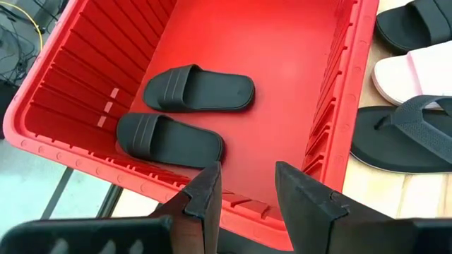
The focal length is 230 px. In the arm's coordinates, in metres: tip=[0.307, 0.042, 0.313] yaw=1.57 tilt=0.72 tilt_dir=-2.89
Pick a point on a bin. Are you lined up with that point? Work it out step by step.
Bin: pixel (283, 92)
Going straight down, the gripper lands at: (272, 199)
Offset right in the picture ≈ 0.035 m
Offset up in the picture ≈ 0.204 m
Picture right, in the arm's axes = (cos(yaw), sin(yaw)) = (cos(1.57), sin(1.57)) = (0.001, 1.000)
Picture up, in the arm's axes = (-sin(yaw), cos(yaw)) = (-1.000, 0.001)
Move = offset right × picture right + offset up × picture up = 0.035 × (0.001, 1.000) + 0.204 × (-1.000, 0.001) = (-0.204, 0.035) m
Target = tip + move = (0.307, 0.042) + (-0.204, 0.035) = (0.103, 0.077) m
Distance to move = √((-0.204)² + 0.035²) = 0.207 m
Lined up (within 0.02 m)? 0.207 ≥ 0.02, so no
